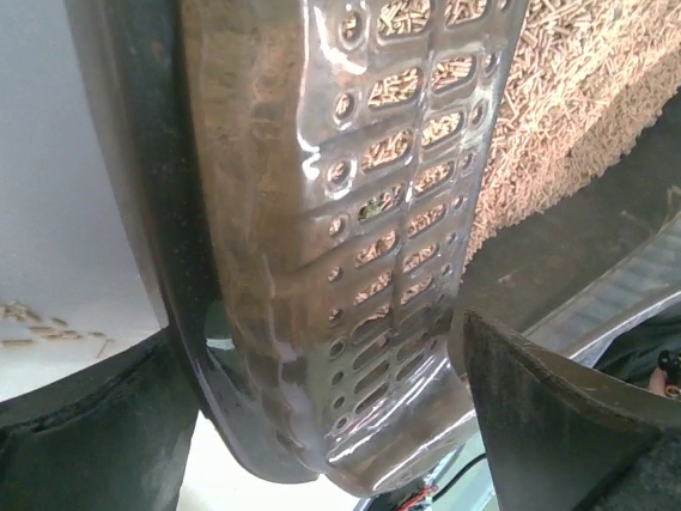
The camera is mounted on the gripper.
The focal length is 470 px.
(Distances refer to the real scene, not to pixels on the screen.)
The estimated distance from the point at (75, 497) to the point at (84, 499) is 0.3 cm.
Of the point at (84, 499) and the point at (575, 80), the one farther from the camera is the point at (575, 80).
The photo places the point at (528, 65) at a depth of 17.5 cm.
